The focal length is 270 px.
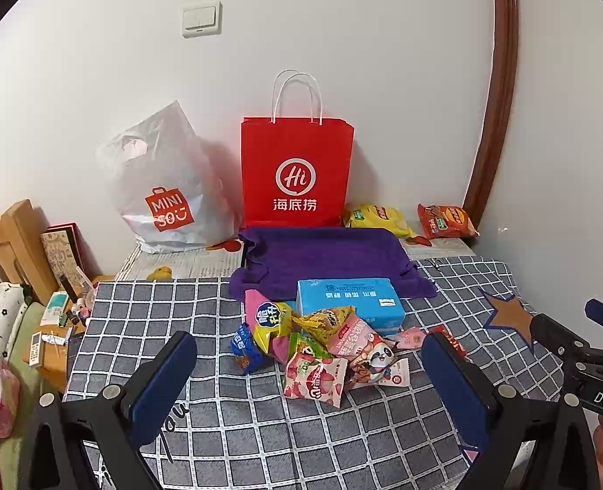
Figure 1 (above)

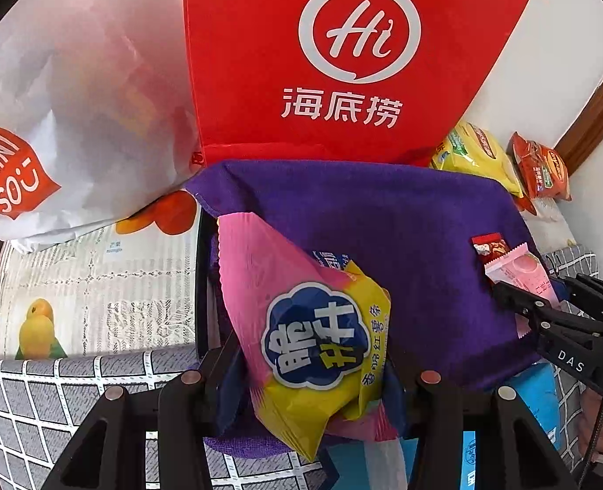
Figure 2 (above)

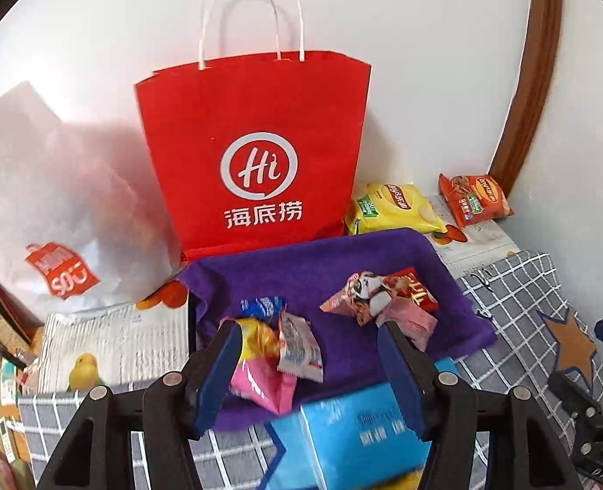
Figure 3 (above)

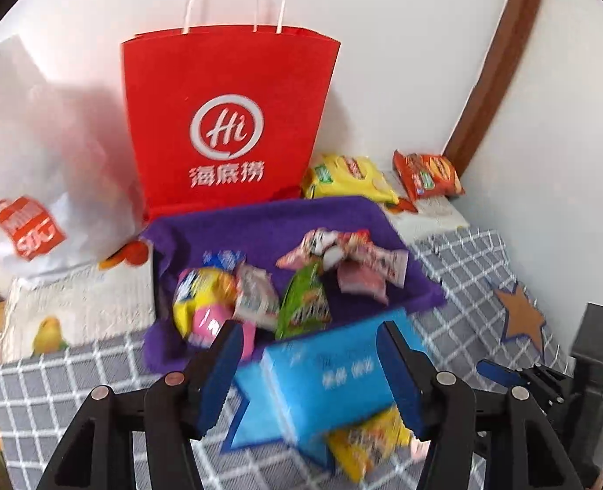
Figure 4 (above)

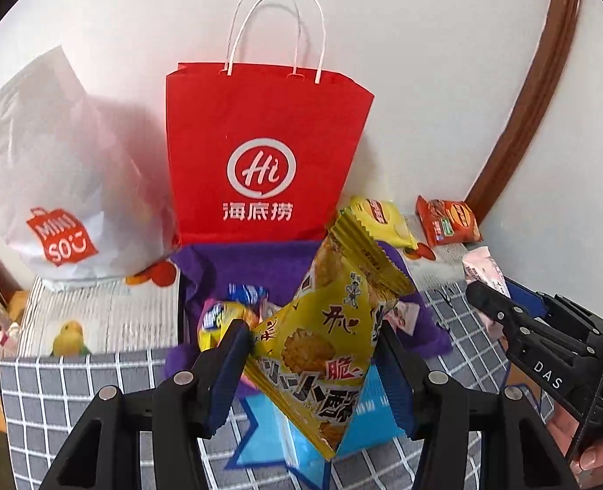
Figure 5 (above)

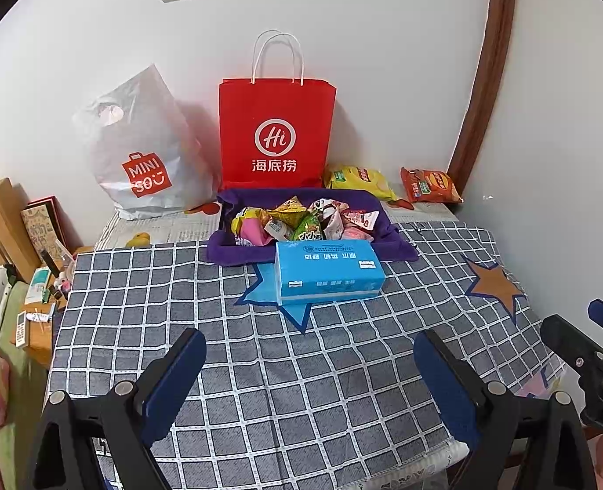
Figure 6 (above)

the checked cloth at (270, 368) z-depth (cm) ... 31.1
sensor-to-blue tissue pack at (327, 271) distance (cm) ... 37.9
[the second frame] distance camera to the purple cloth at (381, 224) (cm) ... 23.8
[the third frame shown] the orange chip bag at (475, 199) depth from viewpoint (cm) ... 46.4
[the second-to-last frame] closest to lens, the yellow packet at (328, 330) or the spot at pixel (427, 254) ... yellow packet at (328, 330)
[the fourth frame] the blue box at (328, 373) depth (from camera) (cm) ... 20.9
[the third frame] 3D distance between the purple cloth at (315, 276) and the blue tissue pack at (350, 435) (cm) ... 22.1
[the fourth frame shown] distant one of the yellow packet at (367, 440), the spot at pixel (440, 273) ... spot at pixel (440, 273)
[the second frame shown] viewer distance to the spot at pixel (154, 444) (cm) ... 12.2
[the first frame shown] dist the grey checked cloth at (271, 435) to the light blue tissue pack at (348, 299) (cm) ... 22.0
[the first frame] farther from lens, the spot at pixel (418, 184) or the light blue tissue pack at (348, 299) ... spot at pixel (418, 184)
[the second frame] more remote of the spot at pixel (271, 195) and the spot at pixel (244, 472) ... spot at pixel (271, 195)
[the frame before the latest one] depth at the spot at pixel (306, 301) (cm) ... 9.1
